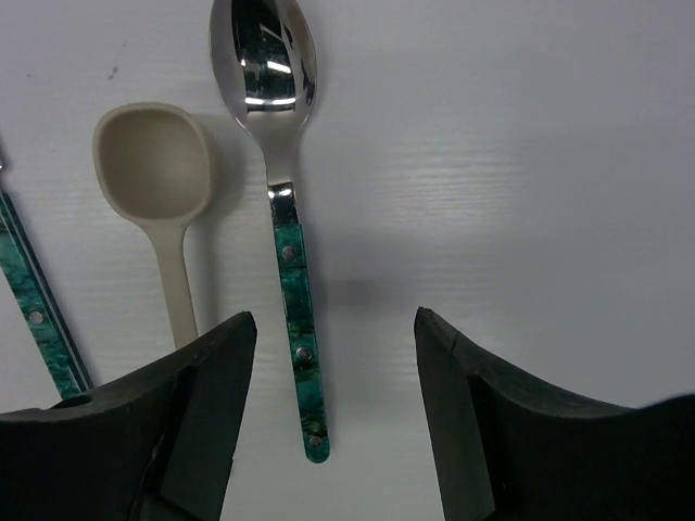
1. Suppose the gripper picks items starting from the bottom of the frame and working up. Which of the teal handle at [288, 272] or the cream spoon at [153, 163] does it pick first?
the teal handle
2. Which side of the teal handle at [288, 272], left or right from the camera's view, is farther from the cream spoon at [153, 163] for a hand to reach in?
right
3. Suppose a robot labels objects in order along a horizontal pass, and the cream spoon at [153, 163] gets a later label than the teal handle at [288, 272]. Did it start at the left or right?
right
